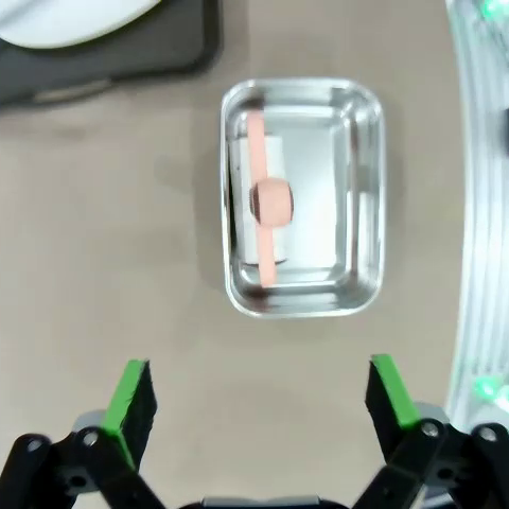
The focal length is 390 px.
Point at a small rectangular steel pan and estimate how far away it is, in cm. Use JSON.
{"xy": [303, 308], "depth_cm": 31.1}
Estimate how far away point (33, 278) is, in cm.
34.3
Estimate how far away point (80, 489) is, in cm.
9.0
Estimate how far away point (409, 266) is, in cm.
36.3
